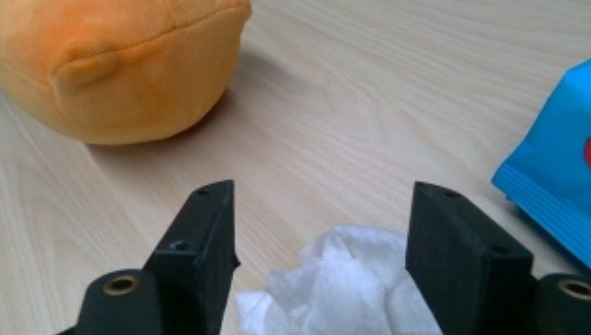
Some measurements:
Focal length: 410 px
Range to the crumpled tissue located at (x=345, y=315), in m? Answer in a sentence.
The estimated depth of the crumpled tissue located at (x=345, y=315) from the camera is 0.129 meters.
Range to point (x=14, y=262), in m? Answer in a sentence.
The estimated depth of point (x=14, y=262) from the camera is 0.213 meters.
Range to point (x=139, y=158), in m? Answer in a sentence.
The estimated depth of point (x=139, y=158) from the camera is 0.249 meters.
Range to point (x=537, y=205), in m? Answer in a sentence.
The estimated depth of point (x=537, y=205) from the camera is 0.160 meters.
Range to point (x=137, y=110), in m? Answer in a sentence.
The estimated depth of point (x=137, y=110) from the camera is 0.202 meters.
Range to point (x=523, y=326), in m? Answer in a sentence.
The estimated depth of point (x=523, y=326) from the camera is 0.068 meters.
